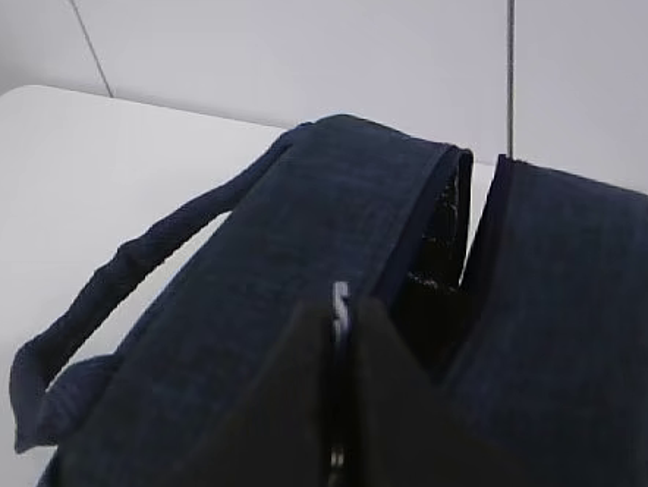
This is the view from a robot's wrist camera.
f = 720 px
Tell me the distance between the camera and the bag near (x=296, y=239).
Answer:
I'd say 8.4 inches.
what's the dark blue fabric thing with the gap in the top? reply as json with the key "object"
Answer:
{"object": "bag"}
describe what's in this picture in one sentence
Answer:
a dark navy fabric bag with its zip opening partly open sits on a white surface in front of a pale wall, with a blurry dark gripper at the bottom.
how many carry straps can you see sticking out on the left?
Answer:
just one
